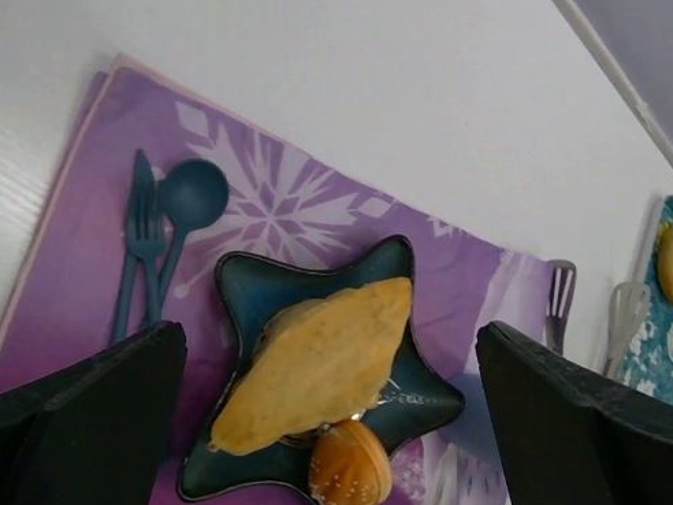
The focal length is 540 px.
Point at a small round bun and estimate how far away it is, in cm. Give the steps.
Pixel: (350, 467)
Edge pixels: (309, 467), (390, 467)
Apparent size = 390 - 309 = 81 px
True size ~ 5.0 cm
Depth = focal length * true size / apparent size = 540 * 5.0 / 81 = 33.3 cm
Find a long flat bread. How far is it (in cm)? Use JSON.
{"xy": [315, 360], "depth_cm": 33.1}
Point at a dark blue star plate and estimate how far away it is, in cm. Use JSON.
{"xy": [242, 289], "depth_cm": 33.0}
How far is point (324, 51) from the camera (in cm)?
39.4
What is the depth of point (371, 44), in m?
0.41
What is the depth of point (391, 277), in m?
0.39
